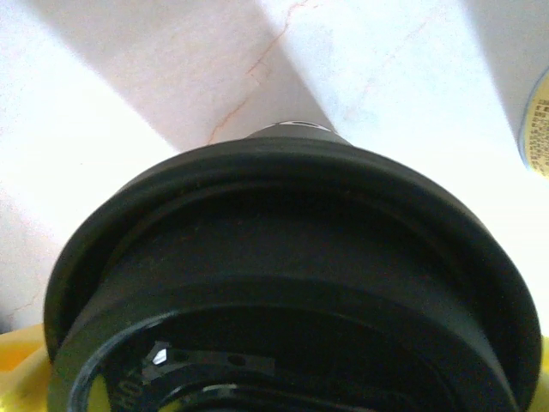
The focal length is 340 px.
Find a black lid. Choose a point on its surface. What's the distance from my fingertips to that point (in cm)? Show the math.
Where the fingertips would meet: at (277, 326), depth ≈ 9.4 cm
Black lid: at (283, 283), depth ≈ 4.3 cm
Ahead = object depth - fingertip depth = 4.3 - 9.4 = -5.1 cm
Right of the fingertips ≈ 0.0 cm
Down from the fingertips ≈ -2.4 cm
Total distance = √(ahead² + right² + down²) = √((-5.1)² + 0.0² + (-2.4)²) = 5.6 cm
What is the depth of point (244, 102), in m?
0.15
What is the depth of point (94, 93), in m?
0.15
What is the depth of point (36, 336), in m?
0.07
